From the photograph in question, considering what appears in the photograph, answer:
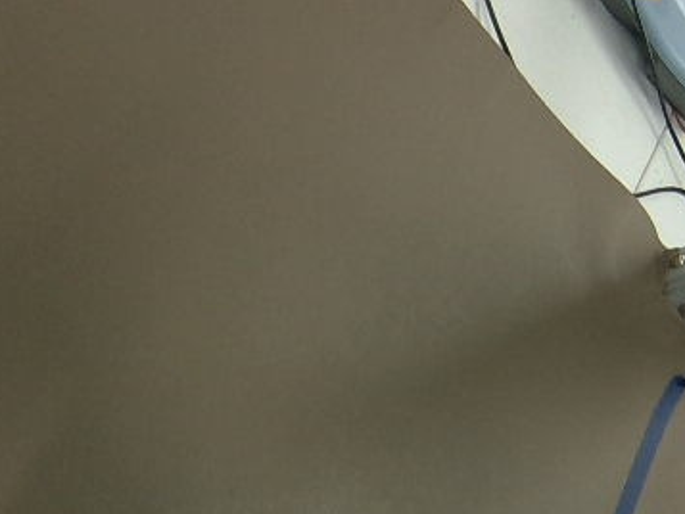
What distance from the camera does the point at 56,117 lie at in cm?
28.8

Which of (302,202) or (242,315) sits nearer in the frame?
(242,315)

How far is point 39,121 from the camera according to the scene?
0.284 m

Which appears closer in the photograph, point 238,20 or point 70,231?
point 70,231

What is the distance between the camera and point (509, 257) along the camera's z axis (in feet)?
1.303

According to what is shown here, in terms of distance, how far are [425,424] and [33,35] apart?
194 mm

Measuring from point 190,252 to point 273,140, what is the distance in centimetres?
6.2

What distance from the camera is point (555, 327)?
400 mm

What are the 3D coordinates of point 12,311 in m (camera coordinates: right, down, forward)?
(-0.096, 0.016, 0.256)

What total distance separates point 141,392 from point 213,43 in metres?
0.139

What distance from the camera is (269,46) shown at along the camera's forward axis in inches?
13.94

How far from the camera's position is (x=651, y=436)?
1.359 feet

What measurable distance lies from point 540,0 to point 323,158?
15.13 inches

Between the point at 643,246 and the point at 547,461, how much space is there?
14.2 centimetres

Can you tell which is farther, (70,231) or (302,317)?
(302,317)

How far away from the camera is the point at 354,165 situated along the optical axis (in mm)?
360

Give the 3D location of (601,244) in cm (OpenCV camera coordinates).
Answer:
(12.4, -0.5, 43.9)

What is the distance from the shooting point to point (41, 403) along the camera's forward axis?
0.826ft

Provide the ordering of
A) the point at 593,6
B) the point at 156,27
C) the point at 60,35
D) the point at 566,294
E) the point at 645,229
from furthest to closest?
the point at 593,6 > the point at 645,229 > the point at 566,294 > the point at 156,27 > the point at 60,35

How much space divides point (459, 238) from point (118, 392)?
0.172 m

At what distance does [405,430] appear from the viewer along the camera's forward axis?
1.079 ft

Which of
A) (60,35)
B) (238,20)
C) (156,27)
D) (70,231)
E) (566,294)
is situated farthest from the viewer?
(566,294)

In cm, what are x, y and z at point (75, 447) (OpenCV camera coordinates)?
(-7.8, 5.5, 25.3)
